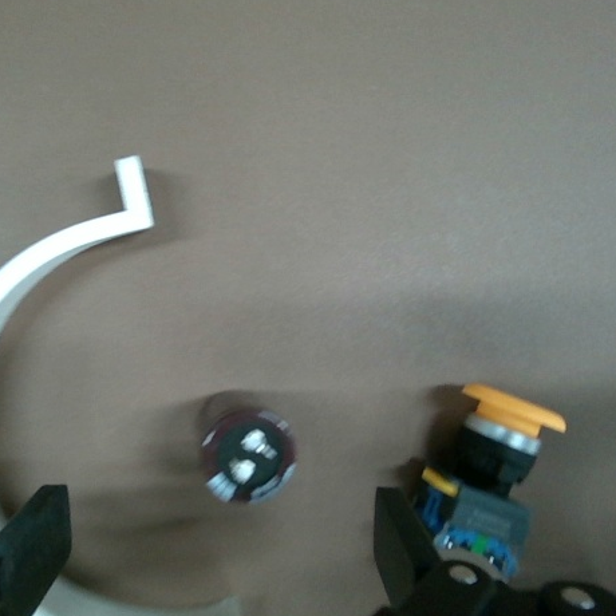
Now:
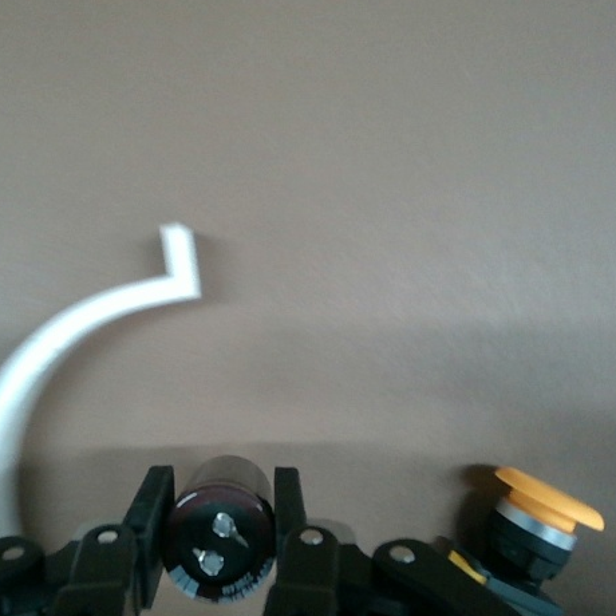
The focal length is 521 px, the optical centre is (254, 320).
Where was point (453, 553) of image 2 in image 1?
[428, 470]
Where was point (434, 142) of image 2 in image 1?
[385, 65]
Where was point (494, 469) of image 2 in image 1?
[461, 387]
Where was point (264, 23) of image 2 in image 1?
out of view
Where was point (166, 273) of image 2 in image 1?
[120, 207]
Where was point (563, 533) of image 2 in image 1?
[528, 438]
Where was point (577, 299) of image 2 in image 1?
[532, 217]
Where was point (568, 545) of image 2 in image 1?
[533, 450]
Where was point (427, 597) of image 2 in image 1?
on the gripper
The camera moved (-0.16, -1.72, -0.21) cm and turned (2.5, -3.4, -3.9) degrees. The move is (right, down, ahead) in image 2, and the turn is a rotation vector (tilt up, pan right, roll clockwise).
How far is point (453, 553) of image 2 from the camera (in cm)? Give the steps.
In image 1: (428, 470)
Lens distortion: small
Corrected for the turn = (428, 470) rotated by (-2.5, 3.4, 3.9) degrees = (454, 512)
Disparity in y = 512 - 553 = -41 px
Pixels from centre = 512 - 320 = 192 px
Depth = (focal length × move down - pixels from centre × move ahead) / disparity = (521 × (-1.72) - 192 × (-0.21)) / (-41) = (-896.12 - (-40.32)) / (-41) = -855.8 / (-41) = 20.9 cm
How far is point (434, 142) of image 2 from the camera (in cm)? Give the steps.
In image 1: (385, 65)
Lens distortion: small
Corrected for the turn = (385, 65) rotated by (-2.5, 3.4, 3.9) degrees = (432, 99)
Disparity in y = 99 - 142 = -43 px
Pixels from centre = 99 - 320 = -221 px
Depth = (focal length × move down - pixels from centre × move ahead) / disparity = (521 × (-1.72) - (-221) × (-0.21)) / (-43) = (-896.12 - 46.41) / (-43) = -942.53 / (-43) = 21.9 cm
